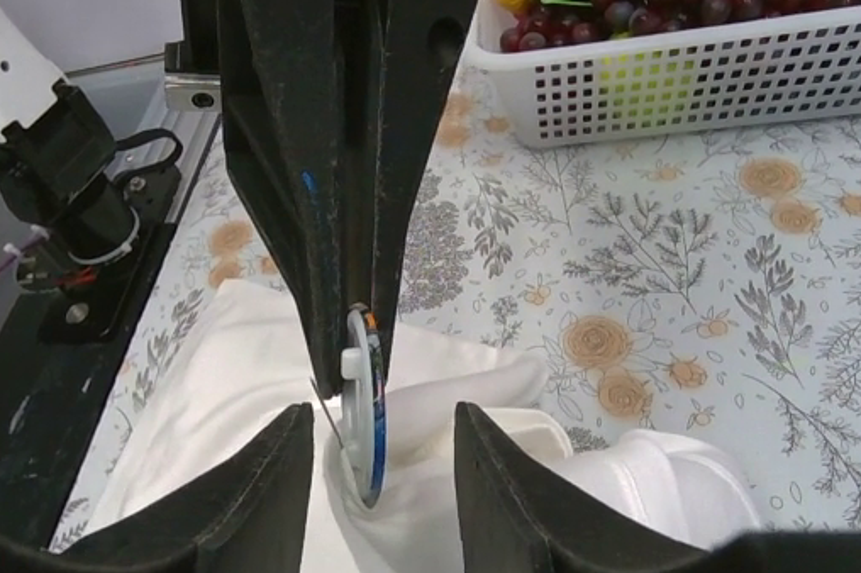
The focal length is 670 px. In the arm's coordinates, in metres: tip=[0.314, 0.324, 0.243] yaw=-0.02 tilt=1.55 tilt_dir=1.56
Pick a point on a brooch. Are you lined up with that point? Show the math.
Brooch: pixel (370, 411)
Spot straight below the gripper: (382, 418)
Offset right in the picture: about 0.001 m
Offset up in the picture: about -0.009 m
Picture right, in the arm's axes = (cos(yaw), sin(yaw)) = (cos(-0.02), sin(-0.02)) = (1.000, -0.020)
Picture up, in the arm's axes = (-sin(yaw), cos(yaw)) = (0.020, 1.000)
Move = offset right * picture right + offset up * picture up = 0.001 * (1.000, -0.020) + (-0.009) * (0.020, 1.000) = (0.001, -0.009) m
Target = tip + move = (0.314, 0.324) + (0.001, -0.009) = (0.315, 0.315) m
Length of the move = sqrt(0.001^2 + (-0.009)^2) = 0.009 m
Lined up (within 0.02 m)? 0.009 < 0.02, so yes
